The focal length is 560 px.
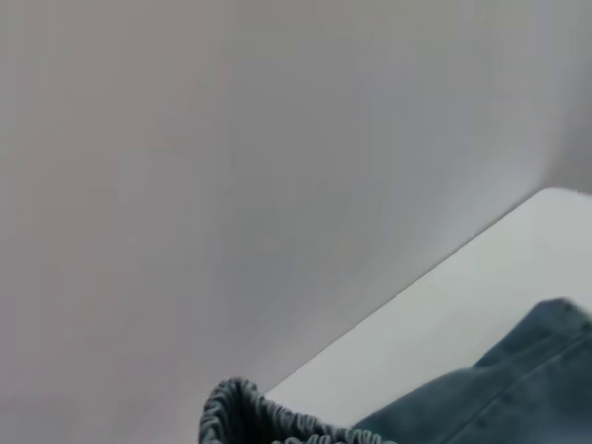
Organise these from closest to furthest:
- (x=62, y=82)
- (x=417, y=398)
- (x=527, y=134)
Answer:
(x=62, y=82) → (x=417, y=398) → (x=527, y=134)

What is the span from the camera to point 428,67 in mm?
434

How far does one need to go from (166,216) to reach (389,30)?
19.9cm

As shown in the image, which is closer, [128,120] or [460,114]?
[128,120]

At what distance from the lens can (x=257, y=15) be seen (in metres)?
0.309

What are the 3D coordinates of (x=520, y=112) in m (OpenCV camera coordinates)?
(0.232, -0.115, 0.576)

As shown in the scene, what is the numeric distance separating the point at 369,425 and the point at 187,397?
139 millimetres

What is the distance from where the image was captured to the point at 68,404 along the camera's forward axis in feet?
1.090

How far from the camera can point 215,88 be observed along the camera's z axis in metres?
0.311

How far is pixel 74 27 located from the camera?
24.9cm

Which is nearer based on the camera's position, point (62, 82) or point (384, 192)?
point (62, 82)

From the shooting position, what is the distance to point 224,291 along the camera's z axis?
1.255 feet

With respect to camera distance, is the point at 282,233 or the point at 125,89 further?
the point at 282,233

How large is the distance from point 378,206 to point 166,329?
20.4 cm

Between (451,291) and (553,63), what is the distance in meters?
0.259

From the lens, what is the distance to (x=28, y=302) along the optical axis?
289 millimetres

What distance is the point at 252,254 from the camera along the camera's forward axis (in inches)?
15.23

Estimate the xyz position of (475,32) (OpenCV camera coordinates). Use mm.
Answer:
(150, -156, 461)

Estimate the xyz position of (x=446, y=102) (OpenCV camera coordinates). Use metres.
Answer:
(0.129, -0.103, 0.471)

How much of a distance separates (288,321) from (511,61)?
0.315 metres

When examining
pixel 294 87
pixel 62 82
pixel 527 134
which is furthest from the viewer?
pixel 527 134

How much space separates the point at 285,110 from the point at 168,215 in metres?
0.098

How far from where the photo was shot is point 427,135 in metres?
0.472
